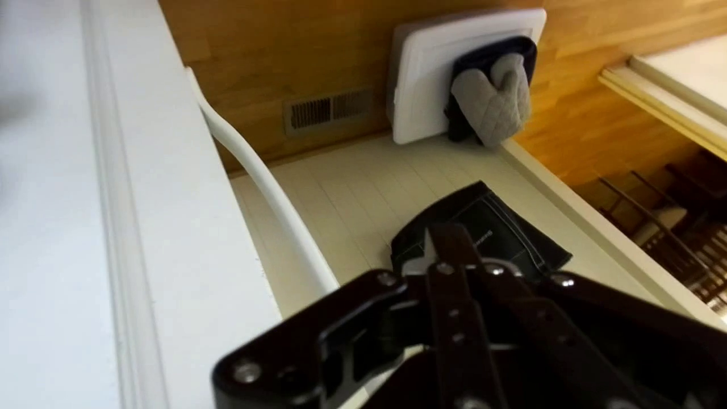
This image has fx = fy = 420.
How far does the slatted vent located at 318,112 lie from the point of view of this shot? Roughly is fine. ~132 cm
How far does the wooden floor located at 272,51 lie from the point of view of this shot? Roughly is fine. ~112 cm
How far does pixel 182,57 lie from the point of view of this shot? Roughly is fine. ~102 cm
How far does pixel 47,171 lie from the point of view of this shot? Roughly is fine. ~32 cm
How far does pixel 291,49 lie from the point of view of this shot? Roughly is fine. ~114 cm
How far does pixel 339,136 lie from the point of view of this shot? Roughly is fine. ~142 cm
